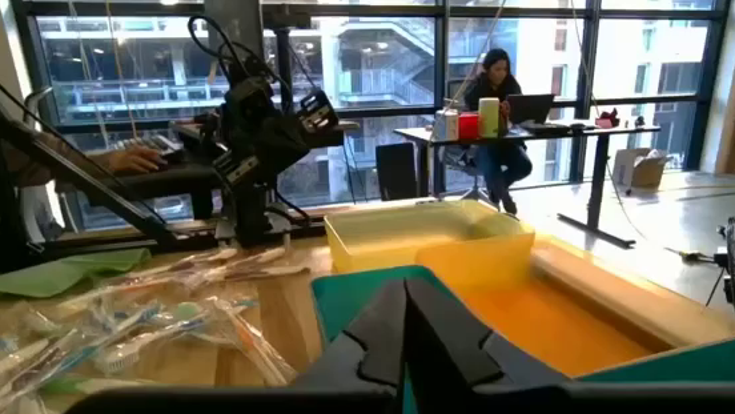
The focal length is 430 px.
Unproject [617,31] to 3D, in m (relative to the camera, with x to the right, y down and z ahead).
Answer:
(2.399, -1.688, 4.151)

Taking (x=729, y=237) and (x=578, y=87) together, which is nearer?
(x=729, y=237)

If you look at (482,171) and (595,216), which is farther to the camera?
(482,171)

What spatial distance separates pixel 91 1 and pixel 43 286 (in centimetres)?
357.0

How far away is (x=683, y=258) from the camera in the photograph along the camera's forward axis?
2.634m

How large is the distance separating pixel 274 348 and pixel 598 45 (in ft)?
15.389

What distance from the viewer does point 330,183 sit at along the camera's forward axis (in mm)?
3900

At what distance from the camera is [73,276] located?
594 mm

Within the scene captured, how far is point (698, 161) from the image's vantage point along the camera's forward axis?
4.778 meters

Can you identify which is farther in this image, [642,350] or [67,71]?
[67,71]

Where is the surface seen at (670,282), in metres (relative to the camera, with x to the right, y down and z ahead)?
(1.679, 0.422, 2.359)

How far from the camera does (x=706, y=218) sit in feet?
10.926

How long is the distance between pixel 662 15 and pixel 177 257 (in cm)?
513.8

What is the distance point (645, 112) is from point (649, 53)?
1.896 ft

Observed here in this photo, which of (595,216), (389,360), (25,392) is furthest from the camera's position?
(595,216)

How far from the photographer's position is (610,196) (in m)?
3.858

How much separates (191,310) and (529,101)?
2689 millimetres

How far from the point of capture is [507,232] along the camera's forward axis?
62.4 centimetres

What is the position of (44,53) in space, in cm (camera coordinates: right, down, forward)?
(-245.4, -116.1, 327.6)

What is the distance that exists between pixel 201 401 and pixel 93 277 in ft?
2.233

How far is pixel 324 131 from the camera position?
0.605m

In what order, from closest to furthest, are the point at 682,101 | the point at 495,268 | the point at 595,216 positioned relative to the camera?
the point at 495,268, the point at 595,216, the point at 682,101

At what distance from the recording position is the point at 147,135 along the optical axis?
3526 mm
